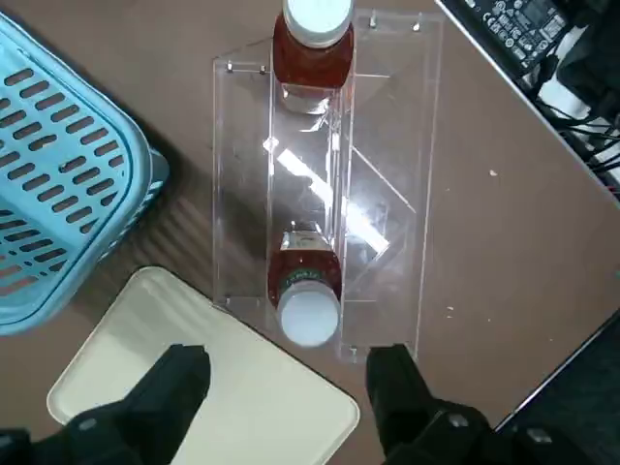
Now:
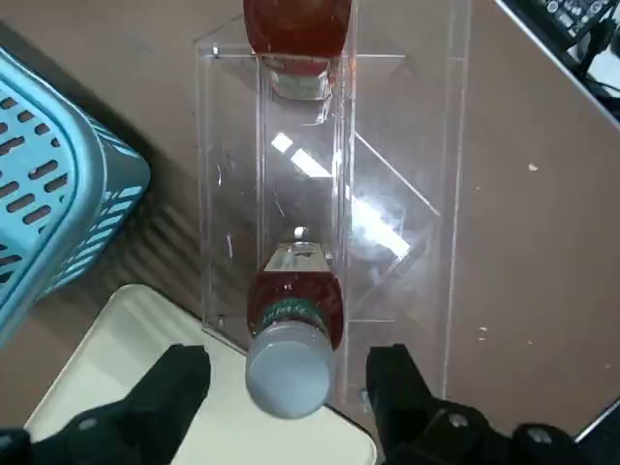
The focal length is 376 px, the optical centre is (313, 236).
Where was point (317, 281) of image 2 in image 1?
[322, 257]
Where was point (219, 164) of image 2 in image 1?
[229, 163]
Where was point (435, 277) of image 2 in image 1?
[411, 264]
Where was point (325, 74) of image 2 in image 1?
[329, 97]
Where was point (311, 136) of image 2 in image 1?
[313, 144]
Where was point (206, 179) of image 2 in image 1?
[218, 176]
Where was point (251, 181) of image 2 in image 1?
[257, 179]
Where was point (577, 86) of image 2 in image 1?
[531, 109]
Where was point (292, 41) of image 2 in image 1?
[309, 77]
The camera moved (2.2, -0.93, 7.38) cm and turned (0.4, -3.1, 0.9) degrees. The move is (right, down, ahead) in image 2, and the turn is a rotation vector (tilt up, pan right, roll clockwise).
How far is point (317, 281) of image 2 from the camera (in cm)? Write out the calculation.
In image 1: (322, 257)
Lens distortion: small
With the camera's turn undone = (322, 257) rotated by (-0.4, 3.1, -0.9) degrees = (343, 259)
Shift in x = 343 - 317 = 26 px
Pixels from centre = 343 - 313 = 30 px
Depth = (focal length × move right - pixels from centre × move ahead) / shift = (376 × 2.2 - 30 × 7.38) / 26 = (827.2 - 221.4) / 26 = 605.8 / 26 = 23.3 cm
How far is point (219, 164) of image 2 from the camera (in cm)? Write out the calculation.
In image 1: (229, 163)
Lens distortion: small
With the camera's turn undone = (229, 163) rotated by (-0.4, 3.1, -0.9) degrees = (249, 168)
Shift in x = 249 - 219 = 30 px
Pixels from centre = 249 - 313 = -64 px
Depth = (focal length × move right - pixels from centre × move ahead) / shift = (376 × 2.2 - (-64) × 7.38) / 30 = (827.2 - (-472.32)) / 30 = 1299.52 / 30 = 43.3 cm
